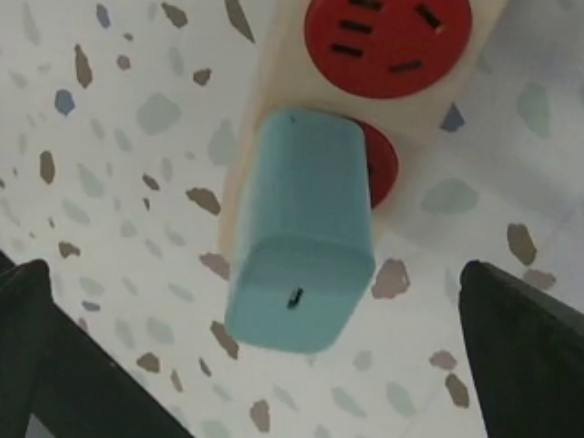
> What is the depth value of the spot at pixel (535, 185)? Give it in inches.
8.3
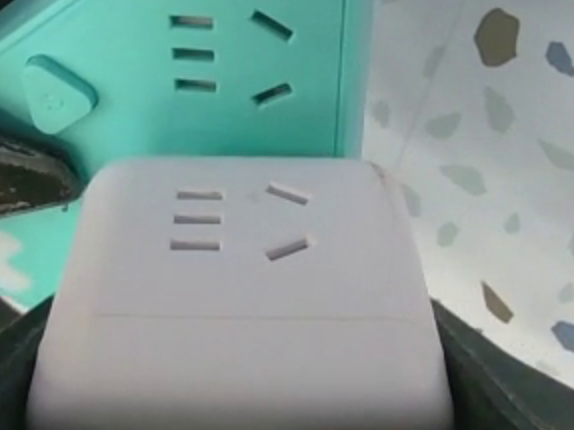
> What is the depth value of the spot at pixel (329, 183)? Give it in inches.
5.3
